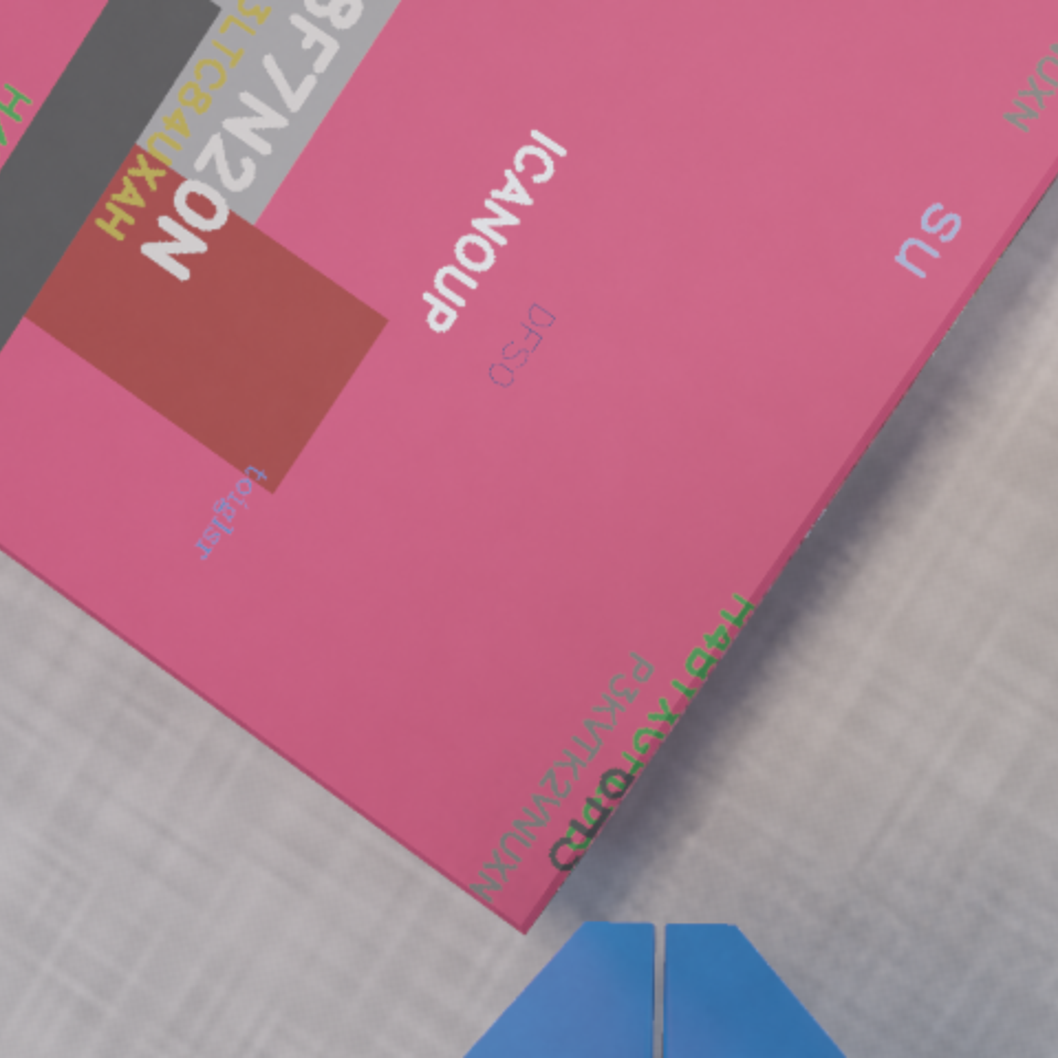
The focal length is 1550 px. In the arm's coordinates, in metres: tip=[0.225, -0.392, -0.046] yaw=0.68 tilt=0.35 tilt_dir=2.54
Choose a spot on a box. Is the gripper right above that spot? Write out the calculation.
Box: at (400, 333)
Where the gripper would land: (694, 873)
Offset right in the picture ~ -0.024 m
Offset up in the picture ~ 0.056 m
Picture right, in the arm's axes = (cos(yaw), sin(yaw)) = (cos(0.68), sin(0.68)) = (0.778, 0.629)
Picture up, in the arm's axes = (-sin(yaw), cos(yaw)) = (-0.629, 0.778)
Move = offset right * picture right + offset up * picture up = -0.024 * (0.778, 0.629) + 0.056 * (-0.629, 0.778) = (-0.054, 0.028) m
New position = tip + move = (0.225, -0.392) + (-0.054, 0.028) = (0.171, -0.364) m
Length of the move = sqrt((-0.054)**2 + 0.028**2) = 0.061 m
Lined up (within 0.02 m)? 0.061 >= 0.02, so no
